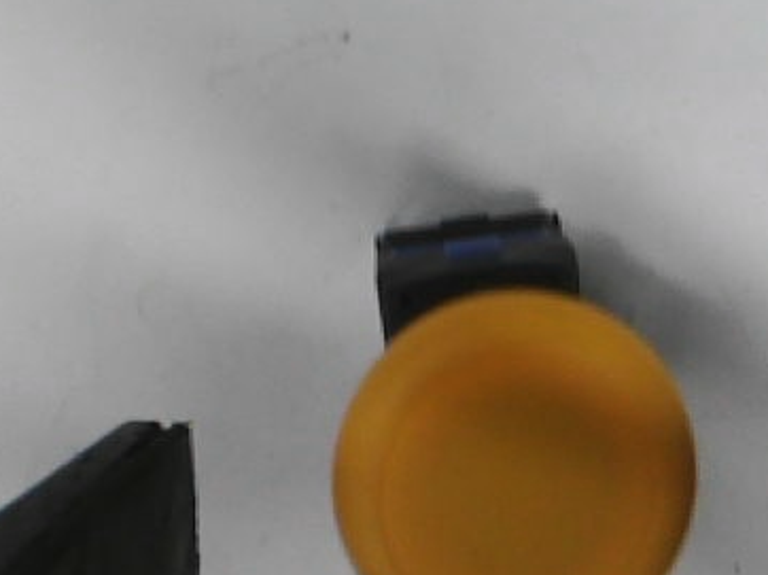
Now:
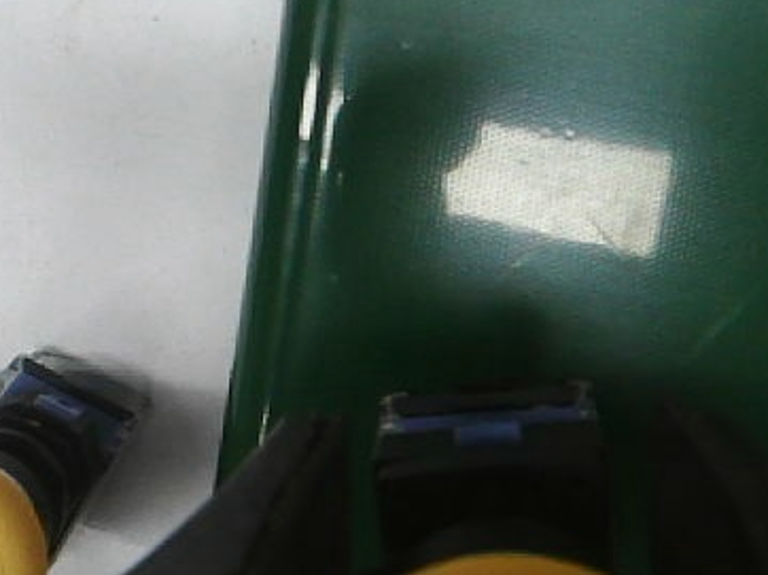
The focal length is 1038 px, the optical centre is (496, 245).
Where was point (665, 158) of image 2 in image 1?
out of view
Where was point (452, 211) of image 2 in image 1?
out of view
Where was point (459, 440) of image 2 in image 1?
moved
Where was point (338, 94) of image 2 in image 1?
out of view
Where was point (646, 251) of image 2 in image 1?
out of view
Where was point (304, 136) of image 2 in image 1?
out of view
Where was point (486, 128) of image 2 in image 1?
out of view
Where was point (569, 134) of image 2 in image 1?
out of view
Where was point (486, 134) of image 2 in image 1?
out of view
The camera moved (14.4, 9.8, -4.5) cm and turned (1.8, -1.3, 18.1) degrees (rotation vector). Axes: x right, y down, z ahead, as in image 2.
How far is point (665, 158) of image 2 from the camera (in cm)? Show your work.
Match in image 1: out of view, so can't triangulate
Depth by eye ≈ 17.9 cm
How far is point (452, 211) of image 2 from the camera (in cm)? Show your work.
Match in image 1: out of view, so can't triangulate
Depth by eye ≈ 17.6 cm
